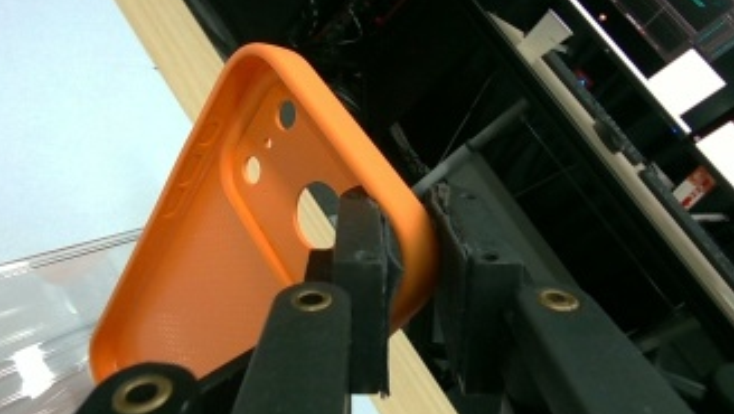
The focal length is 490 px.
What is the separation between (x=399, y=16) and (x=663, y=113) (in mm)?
1041

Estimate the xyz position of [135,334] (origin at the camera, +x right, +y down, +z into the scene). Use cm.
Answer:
(-8.7, 4.8, 18.2)

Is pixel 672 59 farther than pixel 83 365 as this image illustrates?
Yes

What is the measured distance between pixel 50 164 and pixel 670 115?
1.419 metres

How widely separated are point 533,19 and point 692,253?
77.1 centimetres

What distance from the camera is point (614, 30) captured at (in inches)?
51.08

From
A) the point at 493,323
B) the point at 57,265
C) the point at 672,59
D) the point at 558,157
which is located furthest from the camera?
the point at 558,157

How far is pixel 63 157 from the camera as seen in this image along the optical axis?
25.0 cm

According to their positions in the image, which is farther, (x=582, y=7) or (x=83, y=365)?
(x=582, y=7)

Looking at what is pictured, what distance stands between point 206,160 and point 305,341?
91mm

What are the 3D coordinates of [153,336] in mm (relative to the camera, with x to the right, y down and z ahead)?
(-78, 47, 176)

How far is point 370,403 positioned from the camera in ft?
0.962

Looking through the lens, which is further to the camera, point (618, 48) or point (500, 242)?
point (618, 48)

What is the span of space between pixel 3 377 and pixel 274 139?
0.497 feet

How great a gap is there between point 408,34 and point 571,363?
74.26 inches

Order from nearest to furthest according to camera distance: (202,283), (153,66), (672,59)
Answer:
1. (202,283)
2. (153,66)
3. (672,59)

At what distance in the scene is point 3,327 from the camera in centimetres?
18.9

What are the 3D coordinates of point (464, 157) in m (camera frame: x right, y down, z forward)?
(0.311, -0.158, 1.558)

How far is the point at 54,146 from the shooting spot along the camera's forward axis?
25.1cm

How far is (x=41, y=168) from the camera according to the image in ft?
0.784

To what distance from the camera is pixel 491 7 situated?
142.2cm

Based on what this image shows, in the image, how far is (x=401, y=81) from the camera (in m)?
1.753

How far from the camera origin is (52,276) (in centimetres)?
21.3
